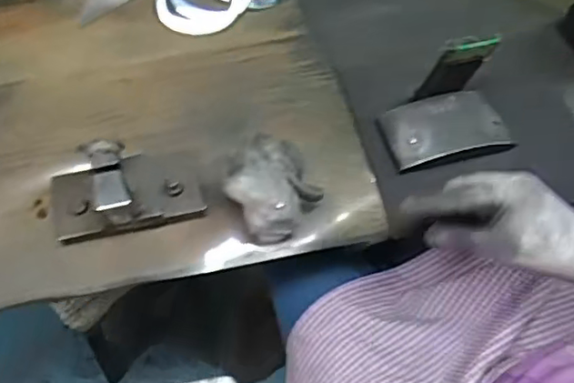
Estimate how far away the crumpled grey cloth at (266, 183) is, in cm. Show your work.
Edges: (243, 147), (295, 232)
Physical size ≈ 8.7 cm
Size in the image = √((295 − 243)² + (232 − 147)²) = 100 px
Focal length ≈ 600 px
Depth = focal length × physical size / size in the image = 600 × 8.7 / 100 = 52.2 cm
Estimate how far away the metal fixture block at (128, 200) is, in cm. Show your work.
Edges: (50, 202), (200, 173)
Physical size ≈ 13.1 cm
Size in the image = √((200 − 50)² + (202 − 173)²) = 153 px
Depth = focal length × physical size / size in the image = 600 × 13.1 / 153 = 51.4 cm
